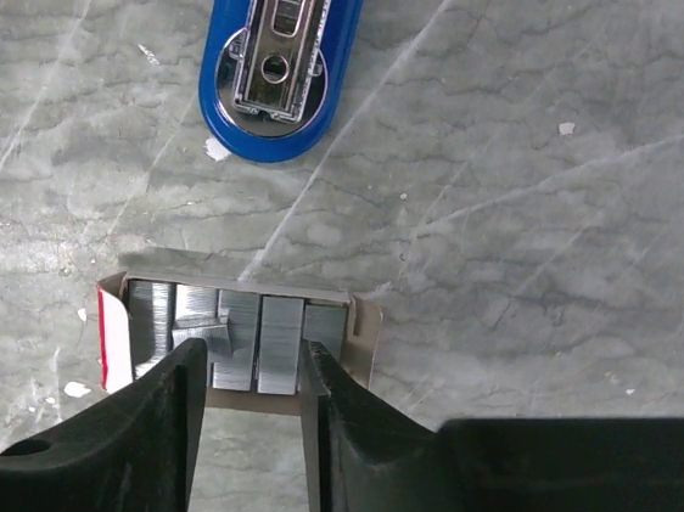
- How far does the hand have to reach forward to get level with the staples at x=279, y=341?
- Roughly 1.2 cm
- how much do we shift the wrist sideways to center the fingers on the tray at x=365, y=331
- 3.5 cm right
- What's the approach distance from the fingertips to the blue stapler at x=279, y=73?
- Roughly 2.4 cm
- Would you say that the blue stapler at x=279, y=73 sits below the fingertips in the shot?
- No
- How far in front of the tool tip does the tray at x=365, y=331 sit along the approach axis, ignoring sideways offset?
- Roughly 1.4 cm
